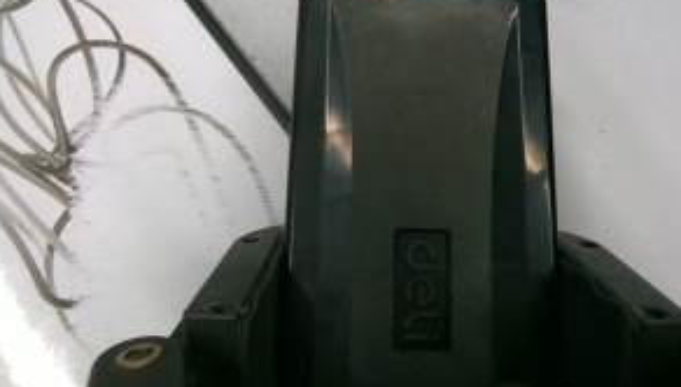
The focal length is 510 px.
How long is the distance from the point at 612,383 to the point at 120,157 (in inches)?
4.20

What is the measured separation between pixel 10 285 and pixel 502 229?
10.1 centimetres

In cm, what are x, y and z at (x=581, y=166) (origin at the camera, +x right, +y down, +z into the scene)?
(6.4, -0.7, 13.3)

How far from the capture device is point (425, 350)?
74mm

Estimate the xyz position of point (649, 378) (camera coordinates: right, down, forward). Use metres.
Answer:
(0.040, 0.024, 0.062)

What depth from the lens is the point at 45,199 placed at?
0.114m

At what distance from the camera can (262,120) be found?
0.123 m

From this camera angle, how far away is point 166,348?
0.062 metres

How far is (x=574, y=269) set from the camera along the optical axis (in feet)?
0.251

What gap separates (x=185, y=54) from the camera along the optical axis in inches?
4.94

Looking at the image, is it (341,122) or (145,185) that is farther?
(145,185)

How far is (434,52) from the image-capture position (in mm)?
86

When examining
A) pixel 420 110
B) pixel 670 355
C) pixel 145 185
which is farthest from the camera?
pixel 145 185

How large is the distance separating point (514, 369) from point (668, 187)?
0.091 metres

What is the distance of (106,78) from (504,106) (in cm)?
9.1

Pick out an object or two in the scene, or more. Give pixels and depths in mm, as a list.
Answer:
- black eraser (420, 227): 79 mm

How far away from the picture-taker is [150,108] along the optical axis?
0.397ft
